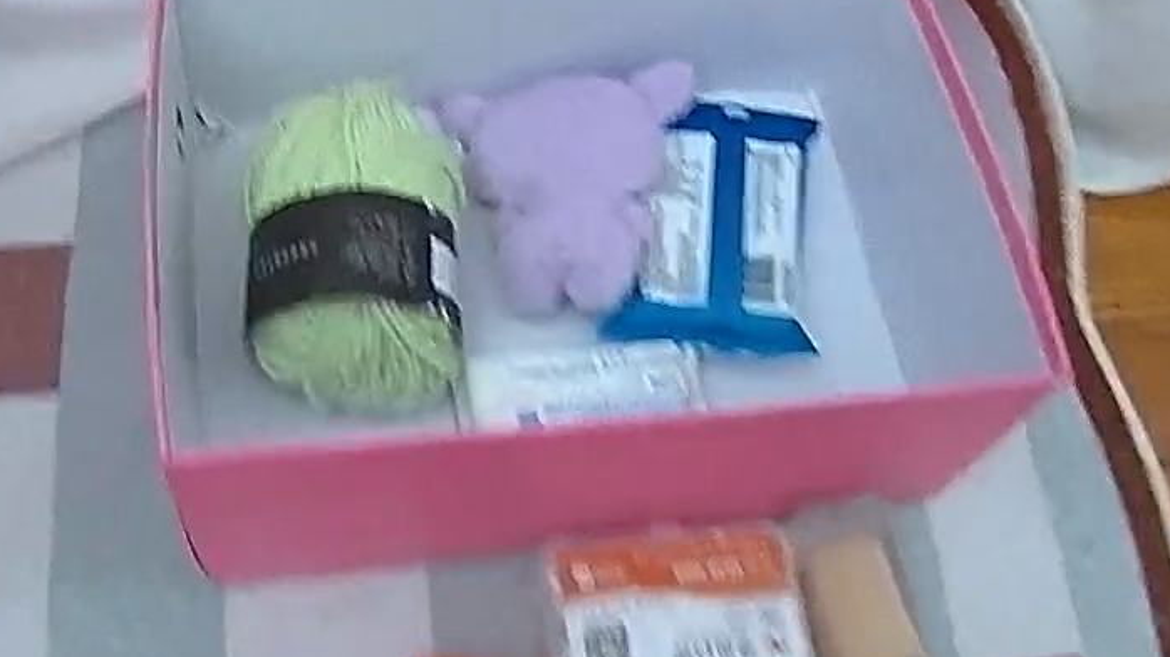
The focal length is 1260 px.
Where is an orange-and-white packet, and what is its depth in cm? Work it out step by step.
Location: (674, 629)
Opposite edges: (559, 636), (801, 602)
Size in the image = sqrt((801 - 559)^2 + (636 - 602)^2) = 244 px
Real size ≈ 8.4 cm
Depth = focal length * real size / size in the image = 1260 * 8.4 / 244 = 43.4 cm
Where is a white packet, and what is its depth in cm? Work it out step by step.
Location: (590, 386)
Opposite edges: (469, 394), (699, 375)
Size in the image = sqrt((699 - 469)^2 + (394 - 375)^2) = 231 px
Real size ≈ 8.4 cm
Depth = focal length * real size / size in the image = 1260 * 8.4 / 231 = 45.8 cm
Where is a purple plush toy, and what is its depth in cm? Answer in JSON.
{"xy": [565, 198], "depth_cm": 46.7}
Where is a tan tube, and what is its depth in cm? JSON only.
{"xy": [859, 617], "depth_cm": 42.4}
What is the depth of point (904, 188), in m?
0.483
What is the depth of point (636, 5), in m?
0.478
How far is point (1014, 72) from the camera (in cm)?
51.2
